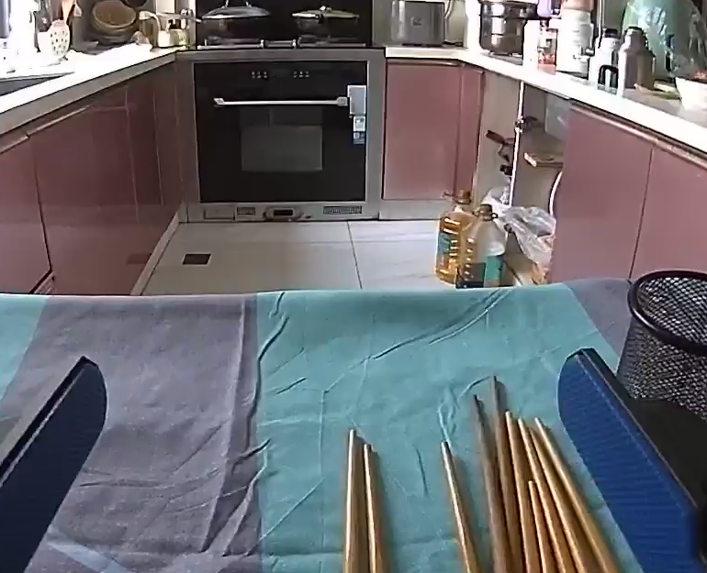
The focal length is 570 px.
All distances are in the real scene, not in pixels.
The segment joining the spot at [479, 191] and the spot at [3, 501] has a length of 2.18 meters.
The segment joining the spot at [416, 306] and the spot at [349, 226] has a length of 2.03 meters.
The segment joining the spot at [52, 460] and the spot at [352, 220] has a length of 2.42 meters.
Given the spot at [416, 306] and the spot at [479, 191], the farther one from the lens is the spot at [479, 191].
The distance from the camera to the spot at [3, 501] is 0.07 meters.
Along the camera's viewing axis, the spot at [352, 220] is 2.48 meters out.
Seen from the camera, the spot at [349, 226] lies at a depth of 2.42 meters.
